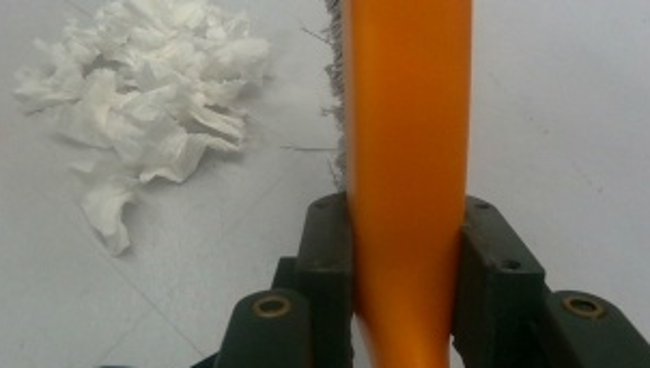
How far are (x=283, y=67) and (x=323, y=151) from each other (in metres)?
0.06

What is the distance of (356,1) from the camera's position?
0.08 metres

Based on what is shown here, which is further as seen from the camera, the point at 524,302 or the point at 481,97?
the point at 481,97

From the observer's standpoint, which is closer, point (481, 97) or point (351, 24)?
point (351, 24)

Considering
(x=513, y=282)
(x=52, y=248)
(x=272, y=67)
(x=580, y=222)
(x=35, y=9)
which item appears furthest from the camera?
(x=35, y=9)

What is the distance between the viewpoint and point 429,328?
0.09m

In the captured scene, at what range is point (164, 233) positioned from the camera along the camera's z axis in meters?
0.21

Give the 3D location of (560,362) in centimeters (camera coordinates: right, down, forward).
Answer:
(3.2, 2.4, 6.1)

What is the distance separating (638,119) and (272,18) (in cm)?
19.5

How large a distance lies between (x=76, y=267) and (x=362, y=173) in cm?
17.0

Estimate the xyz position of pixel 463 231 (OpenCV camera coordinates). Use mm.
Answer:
(26, 9, 87)

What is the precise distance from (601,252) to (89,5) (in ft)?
1.07

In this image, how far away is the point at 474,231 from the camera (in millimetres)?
86

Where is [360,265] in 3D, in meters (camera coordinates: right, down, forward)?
(0.007, 0.016, 0.091)

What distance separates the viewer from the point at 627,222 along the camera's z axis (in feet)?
0.57

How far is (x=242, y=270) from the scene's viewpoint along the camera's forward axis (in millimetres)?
192

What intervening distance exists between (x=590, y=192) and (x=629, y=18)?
109 mm

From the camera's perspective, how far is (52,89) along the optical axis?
265 millimetres

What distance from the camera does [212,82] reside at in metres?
0.26

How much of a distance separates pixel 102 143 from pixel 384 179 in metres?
0.20

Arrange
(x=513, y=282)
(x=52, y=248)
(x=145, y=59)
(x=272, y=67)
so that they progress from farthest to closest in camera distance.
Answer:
(x=145, y=59)
(x=272, y=67)
(x=52, y=248)
(x=513, y=282)

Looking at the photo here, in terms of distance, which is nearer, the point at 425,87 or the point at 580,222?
the point at 425,87

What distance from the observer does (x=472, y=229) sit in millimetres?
87
